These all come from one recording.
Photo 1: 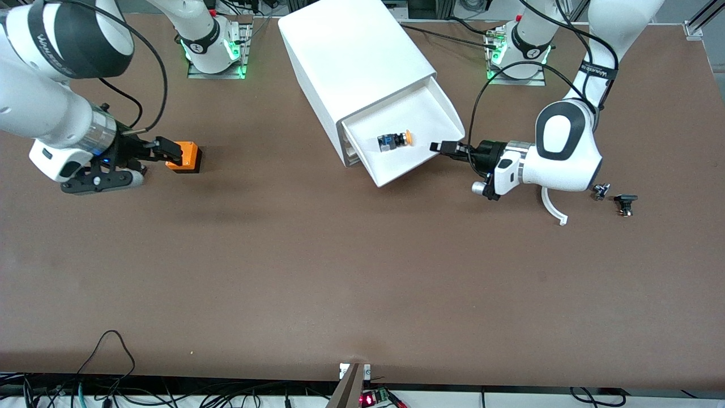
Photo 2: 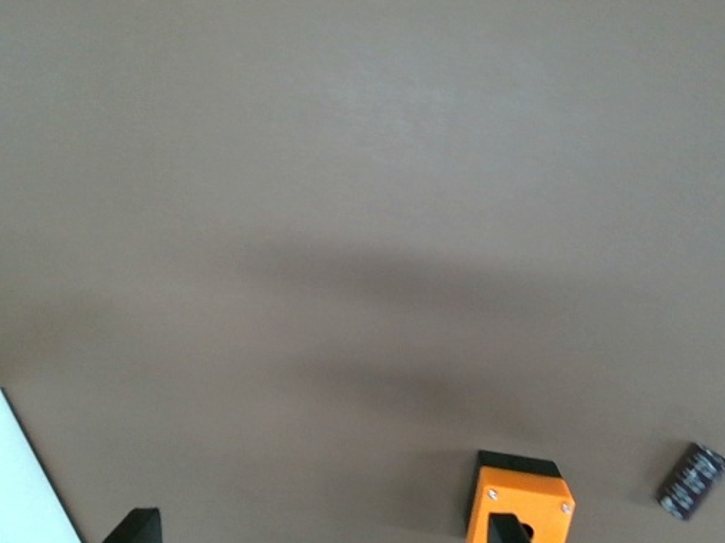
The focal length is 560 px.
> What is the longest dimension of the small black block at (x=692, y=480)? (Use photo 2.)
Approx. 6.3 centimetres
